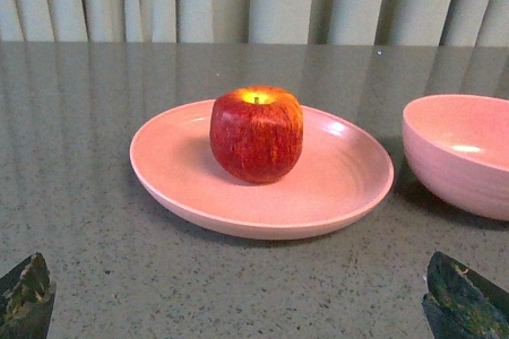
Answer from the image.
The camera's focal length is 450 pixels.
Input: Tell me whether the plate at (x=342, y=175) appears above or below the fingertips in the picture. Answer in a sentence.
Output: In the picture, the plate at (x=342, y=175) is above the fingertips.
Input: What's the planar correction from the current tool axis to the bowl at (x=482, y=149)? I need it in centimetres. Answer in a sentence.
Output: In the gripper's frame, pointing the fingers straight at the bowl at (x=482, y=149) calls for a shift of 23.8 centimetres to the right and 10.8 centimetres down.
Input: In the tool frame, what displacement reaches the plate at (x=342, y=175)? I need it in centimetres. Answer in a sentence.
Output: Shift 11.0 centimetres to the right, 11.4 centimetres down and 22.3 centimetres forward.
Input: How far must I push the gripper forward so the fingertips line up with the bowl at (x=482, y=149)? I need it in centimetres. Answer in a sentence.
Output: The bowl is 25.5 centimetres ahead.
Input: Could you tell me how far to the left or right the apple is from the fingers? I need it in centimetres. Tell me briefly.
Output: Probably 3.7 centimetres to the right.
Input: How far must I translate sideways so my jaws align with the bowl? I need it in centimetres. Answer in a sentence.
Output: It's 23.8 centimetres to the right.
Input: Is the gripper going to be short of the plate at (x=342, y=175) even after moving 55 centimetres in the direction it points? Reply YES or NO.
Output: NO
